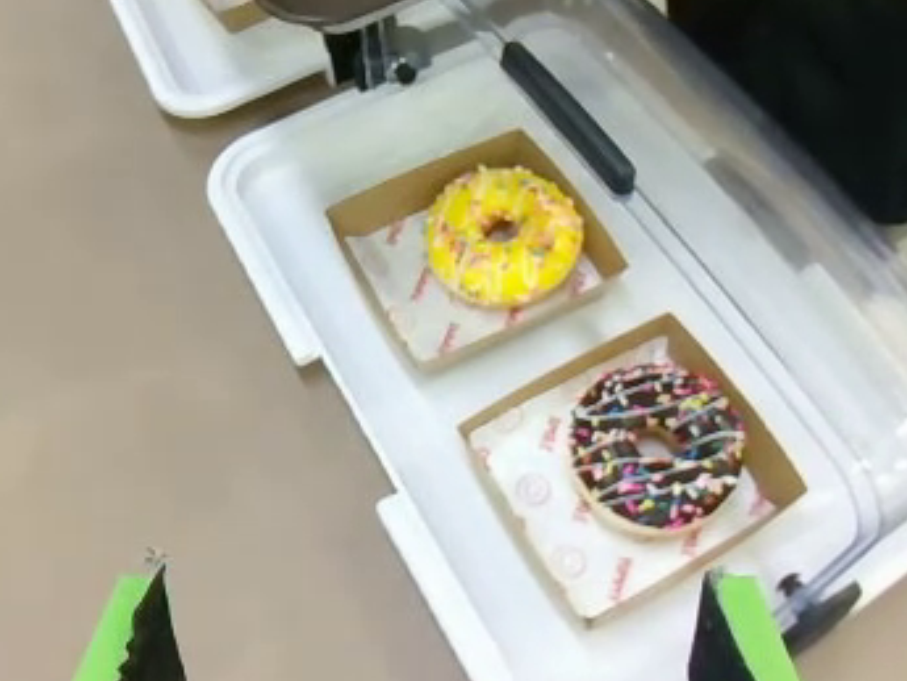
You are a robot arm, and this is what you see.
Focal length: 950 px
Input: Edge to edge, how wide is the yellow donut at pixel (x=506, y=232)? I need it in cm.
Output: 9.4 cm
Input: Measure the straight-line distance from the cardboard box at pixel (x=377, y=224) to the sprinkled donut at pixel (x=645, y=495). I need it in cm.
Output: 24.6 cm
Input: Which has the larger depth value, the sprinkled donut at pixel (x=645, y=495) or the cardboard box at pixel (x=377, y=224)?
Output: the cardboard box
